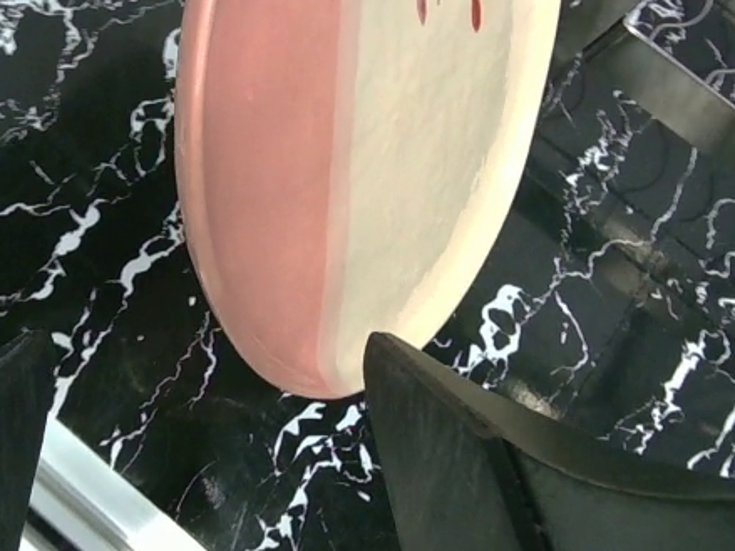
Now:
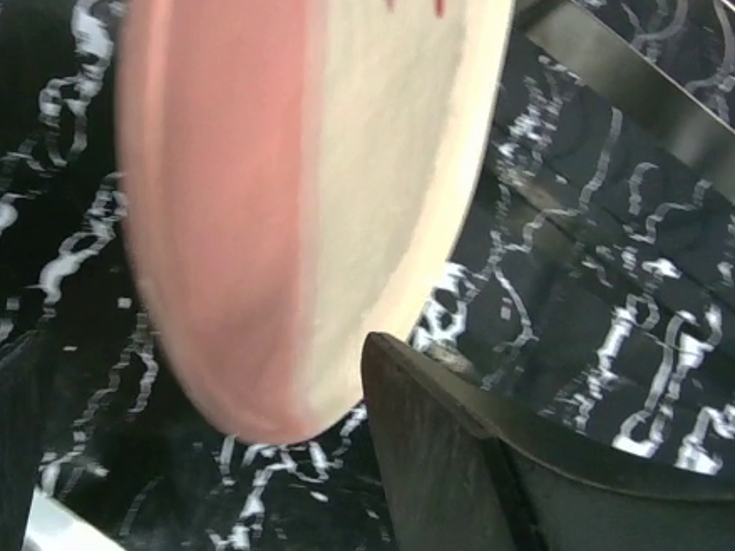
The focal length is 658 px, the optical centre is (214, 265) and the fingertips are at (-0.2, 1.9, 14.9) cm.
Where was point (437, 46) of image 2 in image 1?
[474, 56]
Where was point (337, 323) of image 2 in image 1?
[363, 324]
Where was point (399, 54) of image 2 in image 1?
[432, 62]
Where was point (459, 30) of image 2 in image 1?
[498, 43]
